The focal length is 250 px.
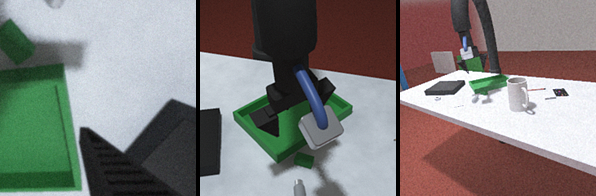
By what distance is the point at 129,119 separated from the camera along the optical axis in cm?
28.7

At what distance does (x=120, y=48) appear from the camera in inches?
9.20

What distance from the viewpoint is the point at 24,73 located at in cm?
22.6

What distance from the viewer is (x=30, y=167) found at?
32.1 centimetres

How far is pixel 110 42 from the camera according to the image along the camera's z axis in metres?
0.229

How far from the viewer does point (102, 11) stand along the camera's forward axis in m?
0.210
